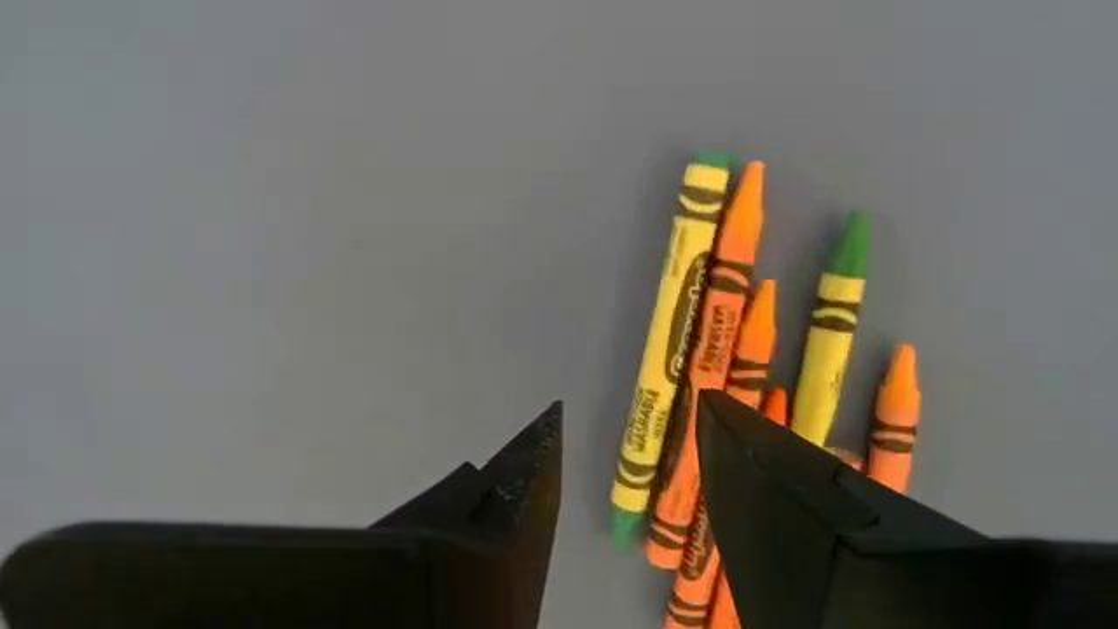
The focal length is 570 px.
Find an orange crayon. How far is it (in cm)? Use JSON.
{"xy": [736, 250], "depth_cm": 11.7}
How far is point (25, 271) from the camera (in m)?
0.13
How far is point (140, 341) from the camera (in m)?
0.13
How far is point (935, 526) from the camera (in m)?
0.06
